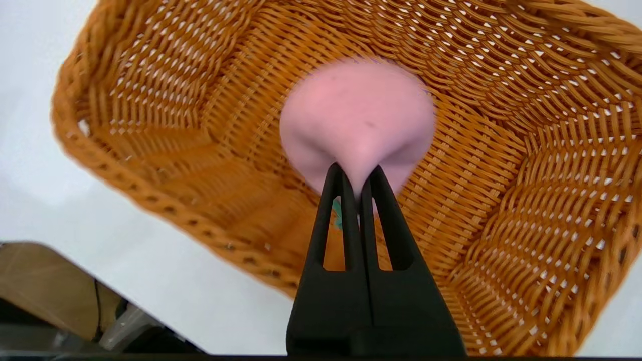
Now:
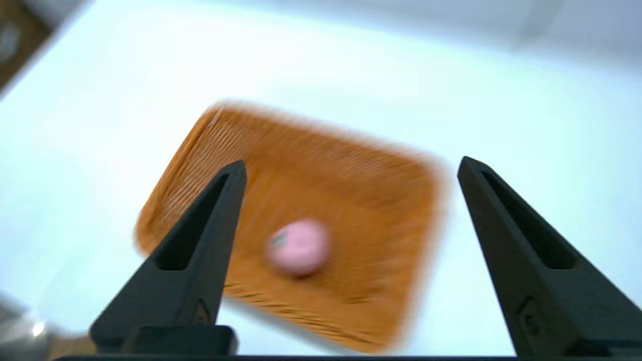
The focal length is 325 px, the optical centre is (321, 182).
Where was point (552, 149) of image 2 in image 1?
out of view
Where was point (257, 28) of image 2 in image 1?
out of view
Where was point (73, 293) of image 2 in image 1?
[2, 156]
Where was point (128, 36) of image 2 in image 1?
out of view
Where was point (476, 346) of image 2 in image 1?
[597, 342]
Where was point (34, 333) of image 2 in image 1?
out of view
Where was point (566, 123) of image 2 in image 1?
out of view
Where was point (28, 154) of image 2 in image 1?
out of view
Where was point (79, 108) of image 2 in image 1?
out of view
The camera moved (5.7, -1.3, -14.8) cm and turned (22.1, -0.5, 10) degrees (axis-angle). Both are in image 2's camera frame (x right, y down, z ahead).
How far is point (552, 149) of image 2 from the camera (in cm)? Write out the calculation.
In image 1: out of view, so can't triangulate
Depth by eye ≈ 39.3 cm
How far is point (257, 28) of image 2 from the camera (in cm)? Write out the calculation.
In image 1: out of view, so can't triangulate
Depth by eye ≈ 56.2 cm
